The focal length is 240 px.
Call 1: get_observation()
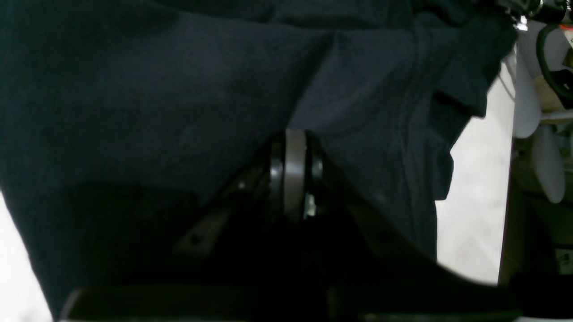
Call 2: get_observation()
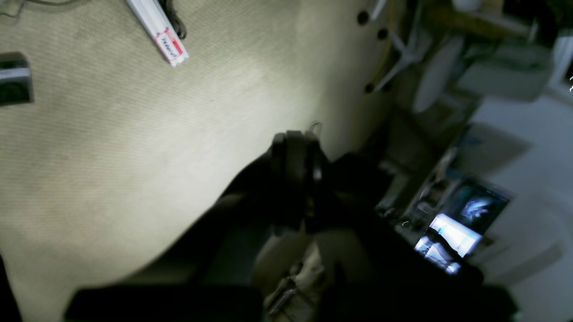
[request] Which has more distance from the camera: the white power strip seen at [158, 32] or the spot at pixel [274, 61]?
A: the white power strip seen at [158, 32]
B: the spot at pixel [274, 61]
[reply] B
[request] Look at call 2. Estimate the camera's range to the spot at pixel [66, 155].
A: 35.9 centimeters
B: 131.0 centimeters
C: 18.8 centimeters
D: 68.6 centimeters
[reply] D
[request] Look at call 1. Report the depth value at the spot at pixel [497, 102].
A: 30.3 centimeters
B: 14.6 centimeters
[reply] A
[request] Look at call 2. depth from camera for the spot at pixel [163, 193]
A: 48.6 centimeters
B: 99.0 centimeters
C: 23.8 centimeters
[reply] B
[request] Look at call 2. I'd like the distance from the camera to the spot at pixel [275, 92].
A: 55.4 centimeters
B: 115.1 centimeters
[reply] B
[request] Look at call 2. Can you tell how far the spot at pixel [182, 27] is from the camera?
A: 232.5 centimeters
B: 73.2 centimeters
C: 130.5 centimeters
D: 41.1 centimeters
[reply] B
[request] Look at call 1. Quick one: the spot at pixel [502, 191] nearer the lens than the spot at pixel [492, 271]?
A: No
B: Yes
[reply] A
